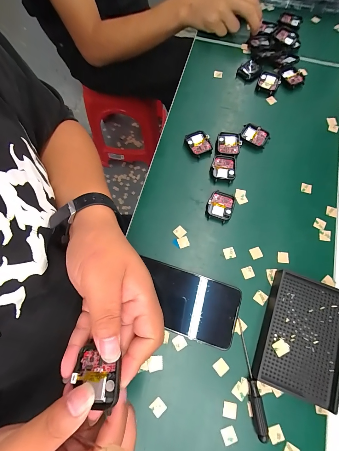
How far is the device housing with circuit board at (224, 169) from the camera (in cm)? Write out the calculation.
Edge pixels: (222, 155), (222, 180)
True span across the line of sight ≈ 4.0 cm
Span in the image = 180 - 155 = 25 px
Focal length ≈ 230 px
Distance from the camera = focal length × true span / span in the image = 230 × 4.0 / 25 = 36.8 cm
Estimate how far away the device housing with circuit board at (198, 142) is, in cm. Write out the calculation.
Edge pixels: (194, 132), (202, 155)
True span across the line of sight ≈ 4.1 cm
Span in the image = √((202 - 194)² + (155 - 132)²) = 24 px
Distance from the camera = focal length × true span / span in the image = 230 × 4.1 / 24 = 39.3 cm
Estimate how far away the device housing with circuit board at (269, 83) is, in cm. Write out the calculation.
Edge pixels: (276, 73), (268, 95)
True span across the line of sight ≈ 4.4 cm
Span in the image = √((276 - 268)² + (95 - 73)²) = 23 px
Distance from the camera = focal length × true span / span in the image = 230 × 4.4 / 23 = 44.0 cm
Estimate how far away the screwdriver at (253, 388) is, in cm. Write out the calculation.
Edge pixels: (238, 316), (264, 443)
True span across the line of sight ≈ 15.6 cm
Span in the image = √((264 - 238)² + (443 - 316)²) = 130 px
Distance from the camera = focal length × true span / span in the image = 230 × 15.6 / 130 = 27.6 cm
